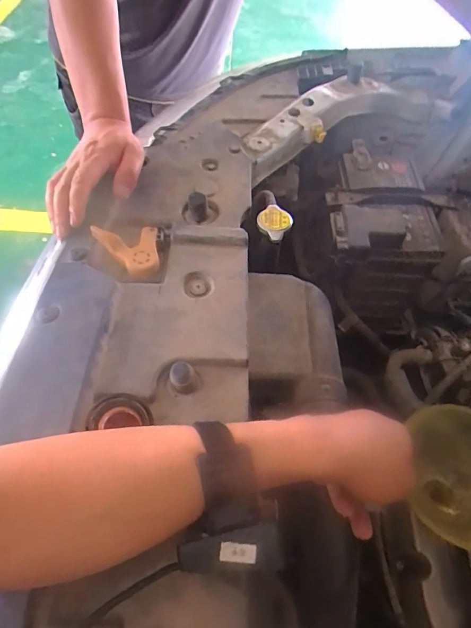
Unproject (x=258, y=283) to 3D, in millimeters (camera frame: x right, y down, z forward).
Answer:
(27, -37, 496)

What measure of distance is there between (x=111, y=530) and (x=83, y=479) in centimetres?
3.6

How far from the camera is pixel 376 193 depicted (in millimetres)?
636

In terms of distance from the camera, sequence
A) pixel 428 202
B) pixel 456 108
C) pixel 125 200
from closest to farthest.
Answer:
1. pixel 125 200
2. pixel 428 202
3. pixel 456 108

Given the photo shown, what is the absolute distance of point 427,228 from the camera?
613 mm

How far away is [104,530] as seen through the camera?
249 millimetres

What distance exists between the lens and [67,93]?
91.1 centimetres

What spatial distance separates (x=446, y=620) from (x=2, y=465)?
1.476ft

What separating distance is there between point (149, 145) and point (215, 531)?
0.507 m

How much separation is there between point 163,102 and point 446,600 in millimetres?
955

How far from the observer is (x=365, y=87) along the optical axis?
0.671 metres

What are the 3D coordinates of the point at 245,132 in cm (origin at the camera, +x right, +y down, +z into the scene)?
(1.6, -28.1, 63.6)

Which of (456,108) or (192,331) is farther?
(456,108)

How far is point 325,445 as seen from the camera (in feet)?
0.933

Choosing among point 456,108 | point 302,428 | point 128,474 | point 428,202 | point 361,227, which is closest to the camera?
point 128,474

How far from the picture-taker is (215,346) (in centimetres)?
39.4

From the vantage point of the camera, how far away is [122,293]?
0.422 metres

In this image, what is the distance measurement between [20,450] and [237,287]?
25.5cm

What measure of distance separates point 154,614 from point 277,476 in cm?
13.1

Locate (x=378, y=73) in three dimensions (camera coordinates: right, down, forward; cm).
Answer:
(24.9, -41.7, 71.3)

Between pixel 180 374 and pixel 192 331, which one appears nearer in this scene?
pixel 180 374

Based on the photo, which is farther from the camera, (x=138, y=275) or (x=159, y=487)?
(x=138, y=275)

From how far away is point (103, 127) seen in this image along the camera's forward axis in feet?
1.660
